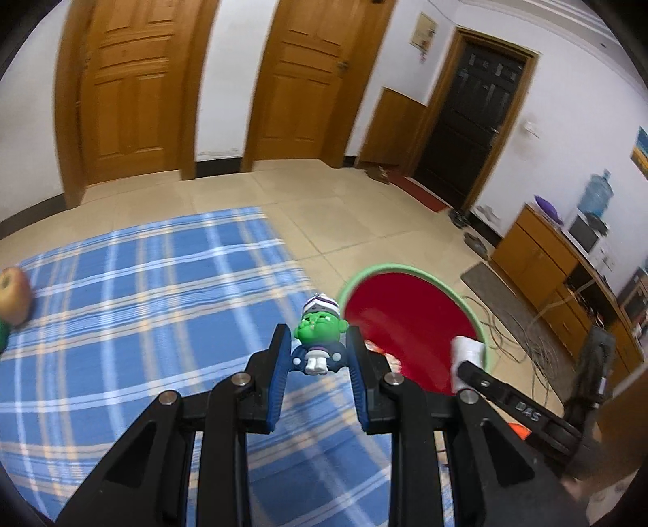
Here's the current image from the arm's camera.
**Question:** hey which is further back, the spot at pixel [310, 56] or the spot at pixel [493, 203]
**Answer:** the spot at pixel [493, 203]

**Question:** How far does the spot at pixel [506, 260] lie from the point of view of this shot?
**Answer:** 5.0 ft

**Question:** Judging from the image, how far is the spot at pixel [493, 203] from the spot at pixel [148, 170]?
**Answer:** 9.7 ft

**Question:** So how far away from us is the spot at pixel [195, 163] in this picture?
**Answer:** 4.7 ft

**Question:** How much is the distance from the spot at pixel [310, 56] to the spot at pixel [380, 467]?
**Answer:** 7.3 ft

**Question:** camera distance: the spot at pixel [148, 170] less than the spot at pixel [478, 251]? Yes or no?
**Answer:** yes

**Question:** distance the spot at pixel [478, 251] and the spot at pixel [506, 260]
**Answer:** 0.9 ft

**Question:** Along the viewing direction, how far away is the spot at pixel [380, 467]?
**Answer:** 0.5 ft

